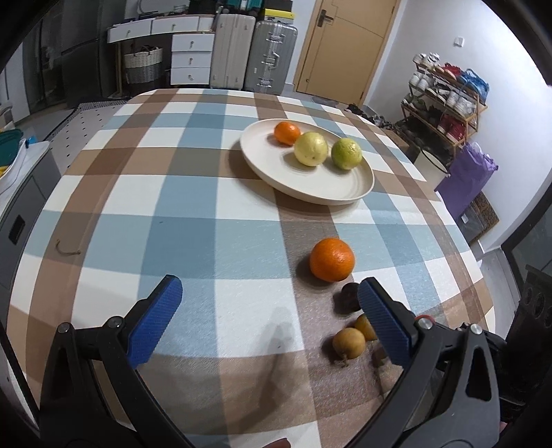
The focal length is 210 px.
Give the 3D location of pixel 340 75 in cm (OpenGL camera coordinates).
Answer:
(81.2, 162.5, -198.2)

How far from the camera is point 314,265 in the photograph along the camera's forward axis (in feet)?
0.569

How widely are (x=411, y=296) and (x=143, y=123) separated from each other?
0.477 meters

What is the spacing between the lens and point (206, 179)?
241mm

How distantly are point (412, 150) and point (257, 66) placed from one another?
142.2 centimetres

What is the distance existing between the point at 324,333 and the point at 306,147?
218mm

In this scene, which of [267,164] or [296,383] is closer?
[296,383]

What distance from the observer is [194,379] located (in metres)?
0.109

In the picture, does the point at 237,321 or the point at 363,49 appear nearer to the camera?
the point at 237,321

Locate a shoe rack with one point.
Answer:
[444,97]

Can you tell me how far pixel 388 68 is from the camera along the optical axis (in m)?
1.754

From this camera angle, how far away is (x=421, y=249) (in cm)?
24.3

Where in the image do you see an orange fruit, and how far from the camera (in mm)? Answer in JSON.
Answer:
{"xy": [287, 132], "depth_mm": 301}

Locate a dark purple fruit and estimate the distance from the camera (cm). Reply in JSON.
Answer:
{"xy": [348, 297], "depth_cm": 16.1}

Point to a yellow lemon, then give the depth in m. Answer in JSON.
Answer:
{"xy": [311, 149], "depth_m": 0.263}

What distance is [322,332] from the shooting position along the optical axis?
153 mm

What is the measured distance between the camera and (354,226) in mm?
241

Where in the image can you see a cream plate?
(348, 196)

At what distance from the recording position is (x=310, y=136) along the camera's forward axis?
266 mm

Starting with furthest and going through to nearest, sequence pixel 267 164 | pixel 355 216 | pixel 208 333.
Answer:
1. pixel 267 164
2. pixel 355 216
3. pixel 208 333

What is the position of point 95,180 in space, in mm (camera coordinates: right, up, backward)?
(-225, 45, -201)

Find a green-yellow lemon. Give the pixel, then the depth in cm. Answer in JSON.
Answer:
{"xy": [346, 154], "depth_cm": 28.1}

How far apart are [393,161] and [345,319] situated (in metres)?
0.385
